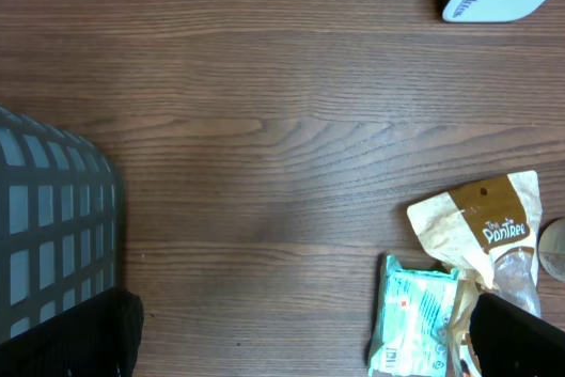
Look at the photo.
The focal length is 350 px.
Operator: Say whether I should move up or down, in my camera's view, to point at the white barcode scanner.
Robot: up
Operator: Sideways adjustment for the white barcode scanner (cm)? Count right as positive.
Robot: 16.5
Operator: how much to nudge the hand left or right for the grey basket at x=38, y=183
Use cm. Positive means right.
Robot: -15.0
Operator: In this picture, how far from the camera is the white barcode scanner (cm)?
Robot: 32.8
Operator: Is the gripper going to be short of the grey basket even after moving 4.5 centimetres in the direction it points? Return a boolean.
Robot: true
